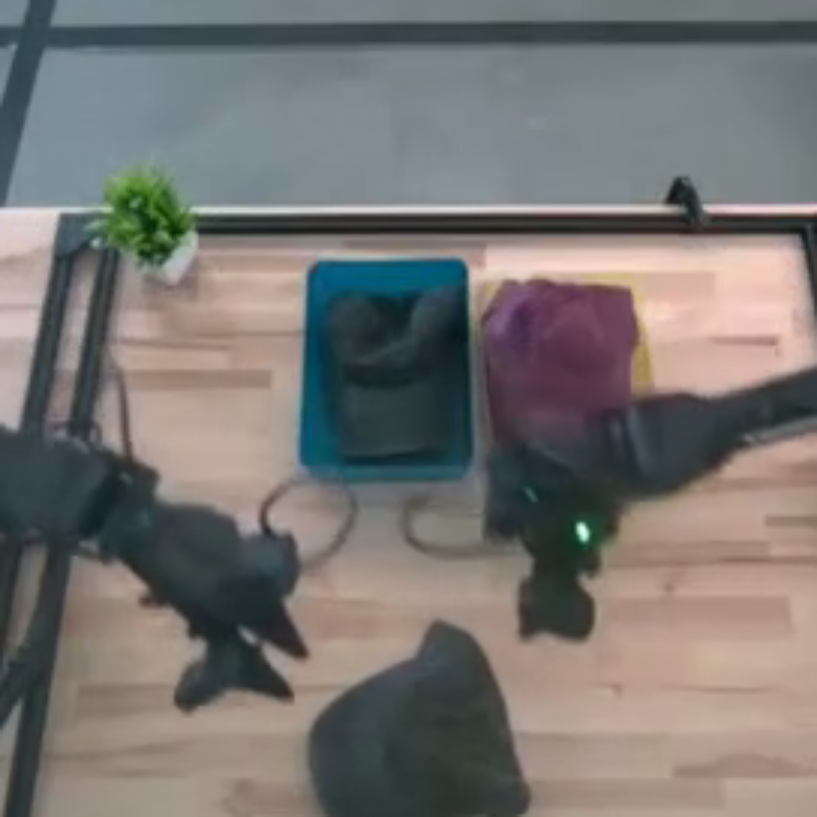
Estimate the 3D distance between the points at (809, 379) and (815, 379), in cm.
0.4
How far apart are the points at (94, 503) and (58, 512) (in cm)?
2.7
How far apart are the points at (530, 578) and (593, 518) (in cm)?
7.4
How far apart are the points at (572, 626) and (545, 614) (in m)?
0.024
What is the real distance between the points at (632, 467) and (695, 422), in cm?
6.0
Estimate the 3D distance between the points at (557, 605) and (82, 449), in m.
0.397
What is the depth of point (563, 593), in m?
0.796
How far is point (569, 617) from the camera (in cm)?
78.1
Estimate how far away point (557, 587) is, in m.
0.800
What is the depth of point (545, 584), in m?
0.798
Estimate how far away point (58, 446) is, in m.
0.732
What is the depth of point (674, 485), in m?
0.740
